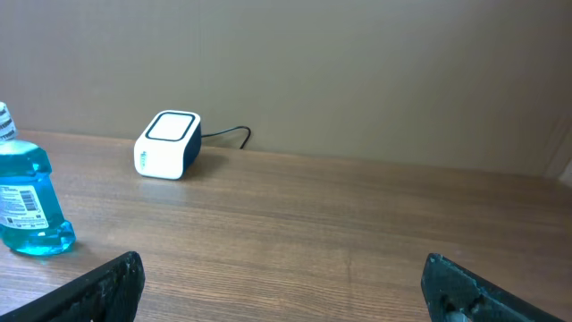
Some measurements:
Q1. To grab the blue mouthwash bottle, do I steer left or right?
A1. Should be left.

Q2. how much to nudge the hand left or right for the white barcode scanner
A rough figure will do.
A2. I'd say 20 cm left.

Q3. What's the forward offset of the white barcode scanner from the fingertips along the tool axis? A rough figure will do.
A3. About 39 cm.

